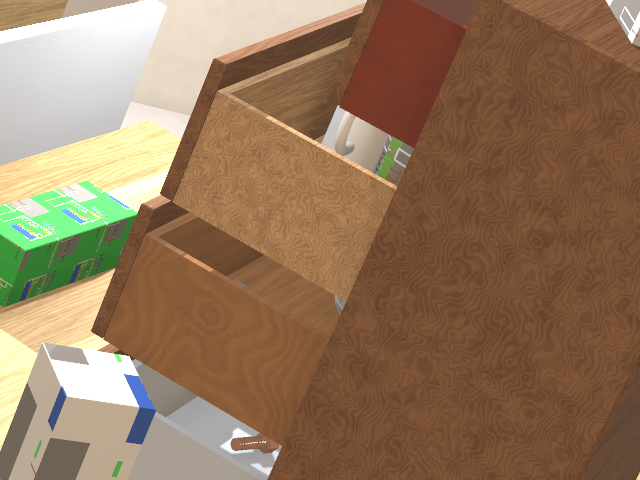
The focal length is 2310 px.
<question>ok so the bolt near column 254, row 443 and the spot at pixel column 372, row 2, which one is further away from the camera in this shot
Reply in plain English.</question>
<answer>Comparing the bolt near column 254, row 443 with the spot at pixel column 372, row 2, the object at greater depth is the bolt near column 254, row 443.</answer>
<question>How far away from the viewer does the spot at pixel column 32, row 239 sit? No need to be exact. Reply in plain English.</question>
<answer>The photo places the spot at pixel column 32, row 239 at a depth of 2.2 meters.</answer>
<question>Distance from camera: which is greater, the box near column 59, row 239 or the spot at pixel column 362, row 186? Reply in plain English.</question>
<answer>From the camera's viewpoint, the farther of the box near column 59, row 239 and the spot at pixel column 362, row 186 is the box near column 59, row 239.</answer>
